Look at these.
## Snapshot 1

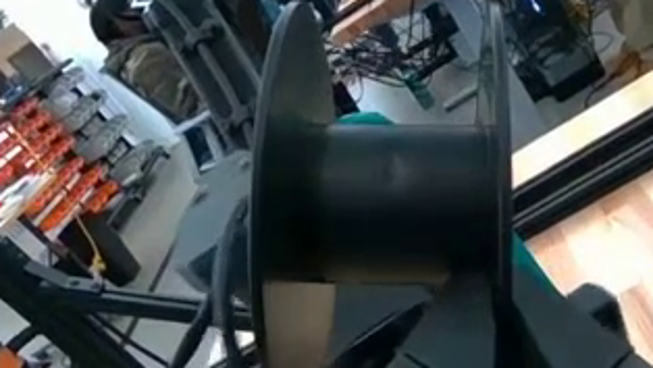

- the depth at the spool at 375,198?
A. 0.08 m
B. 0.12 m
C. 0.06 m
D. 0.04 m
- B.
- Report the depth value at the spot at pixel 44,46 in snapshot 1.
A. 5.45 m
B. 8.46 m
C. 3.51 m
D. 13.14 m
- A.
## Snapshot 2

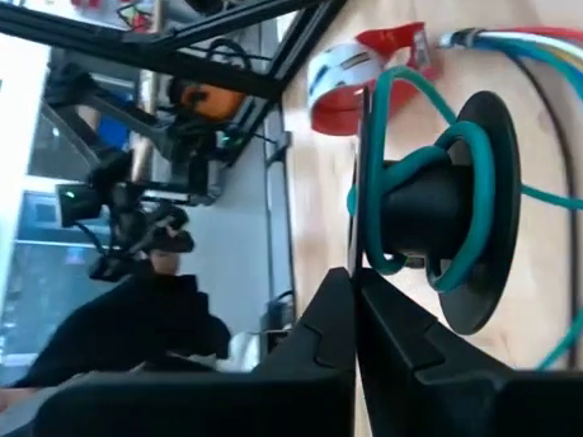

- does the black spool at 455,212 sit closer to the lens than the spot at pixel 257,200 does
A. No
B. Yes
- B.
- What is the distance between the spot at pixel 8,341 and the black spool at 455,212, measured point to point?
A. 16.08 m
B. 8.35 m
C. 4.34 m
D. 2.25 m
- C.
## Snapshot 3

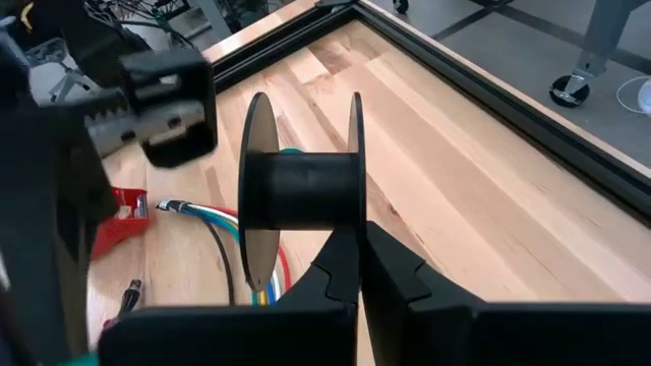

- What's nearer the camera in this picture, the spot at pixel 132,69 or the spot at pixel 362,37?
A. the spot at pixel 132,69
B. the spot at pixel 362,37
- A.
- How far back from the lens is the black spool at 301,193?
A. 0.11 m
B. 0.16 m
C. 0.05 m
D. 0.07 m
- A.
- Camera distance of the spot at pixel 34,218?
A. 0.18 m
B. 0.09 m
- B.
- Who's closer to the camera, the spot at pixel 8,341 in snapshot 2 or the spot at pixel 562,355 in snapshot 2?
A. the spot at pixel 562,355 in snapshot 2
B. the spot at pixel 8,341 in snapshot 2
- A.
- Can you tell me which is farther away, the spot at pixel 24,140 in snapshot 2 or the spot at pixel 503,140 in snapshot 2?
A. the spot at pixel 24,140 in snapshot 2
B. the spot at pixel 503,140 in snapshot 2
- A.
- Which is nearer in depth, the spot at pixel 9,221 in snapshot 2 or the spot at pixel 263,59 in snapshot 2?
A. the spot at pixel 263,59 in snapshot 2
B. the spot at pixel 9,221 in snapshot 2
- A.
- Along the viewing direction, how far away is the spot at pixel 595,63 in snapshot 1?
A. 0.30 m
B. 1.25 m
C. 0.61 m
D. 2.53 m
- D.
